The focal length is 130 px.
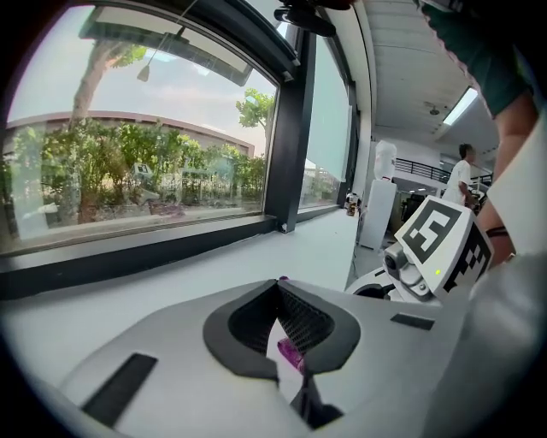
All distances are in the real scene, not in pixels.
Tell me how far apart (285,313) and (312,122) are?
93.8 cm

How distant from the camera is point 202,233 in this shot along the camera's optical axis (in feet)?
0.857

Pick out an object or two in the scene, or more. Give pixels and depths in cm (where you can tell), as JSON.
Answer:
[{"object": "person", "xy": [461, 171]}, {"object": "dark vertical mullion", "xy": [287, 129], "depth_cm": 41.6}]

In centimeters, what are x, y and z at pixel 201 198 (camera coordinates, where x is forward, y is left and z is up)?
(33.1, 20.6, 5.6)

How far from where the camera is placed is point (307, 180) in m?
0.826

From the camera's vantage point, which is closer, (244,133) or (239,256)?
(239,256)

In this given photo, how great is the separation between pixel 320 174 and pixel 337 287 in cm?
95.5

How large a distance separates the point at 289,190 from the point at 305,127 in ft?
0.786

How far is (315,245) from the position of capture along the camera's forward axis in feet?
1.384

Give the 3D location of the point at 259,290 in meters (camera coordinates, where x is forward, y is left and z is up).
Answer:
(0.082, 0.011, -0.050)

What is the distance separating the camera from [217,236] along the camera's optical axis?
296 mm

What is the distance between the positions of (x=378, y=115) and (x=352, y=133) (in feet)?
6.545

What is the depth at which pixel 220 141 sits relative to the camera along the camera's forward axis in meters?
0.329

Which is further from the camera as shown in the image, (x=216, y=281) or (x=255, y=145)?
(x=255, y=145)

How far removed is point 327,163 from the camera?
108.7 centimetres

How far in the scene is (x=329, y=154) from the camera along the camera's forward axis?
1.070 m

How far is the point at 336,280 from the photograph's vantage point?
254mm

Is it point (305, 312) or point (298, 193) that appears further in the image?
point (298, 193)
